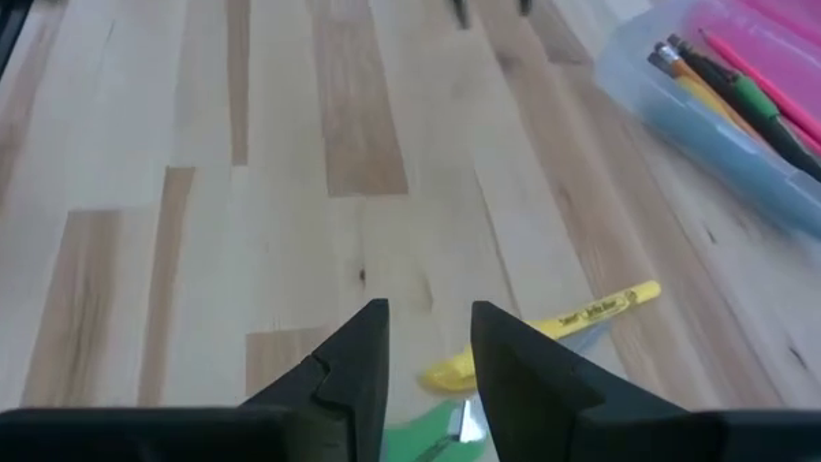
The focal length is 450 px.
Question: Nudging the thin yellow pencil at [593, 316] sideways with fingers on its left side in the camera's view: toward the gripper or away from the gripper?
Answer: away from the gripper

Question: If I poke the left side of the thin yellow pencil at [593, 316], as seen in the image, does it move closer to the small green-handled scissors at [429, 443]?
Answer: no

